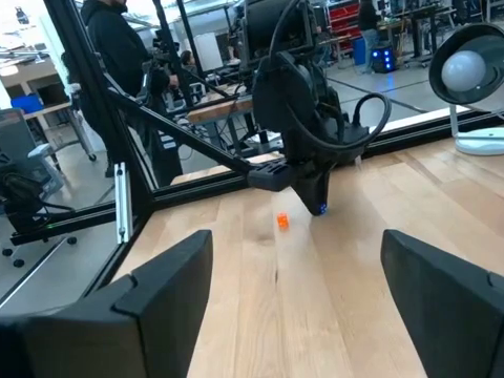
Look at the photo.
Tool tip moves 400 mm along its heading. Still short of the tiny orange die @ (281, 221) afterwards? -> No
